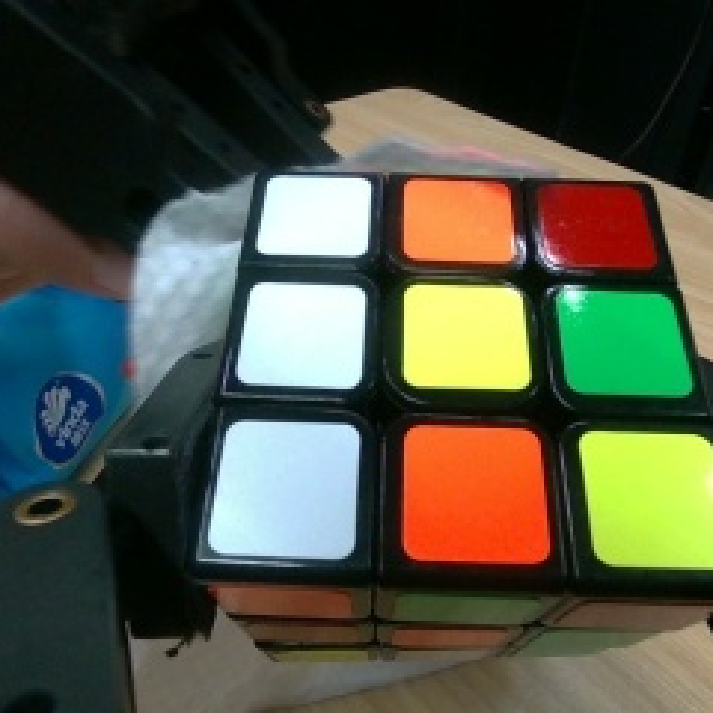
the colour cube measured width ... 5.9 cm
